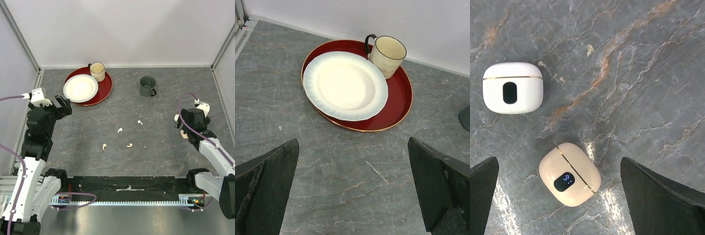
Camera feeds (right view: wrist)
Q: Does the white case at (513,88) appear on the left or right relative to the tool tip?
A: My answer: left.
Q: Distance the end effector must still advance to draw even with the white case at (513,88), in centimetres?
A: Approximately 6.7 centimetres.
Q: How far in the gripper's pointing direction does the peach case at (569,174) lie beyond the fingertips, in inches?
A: About 0.4 inches.
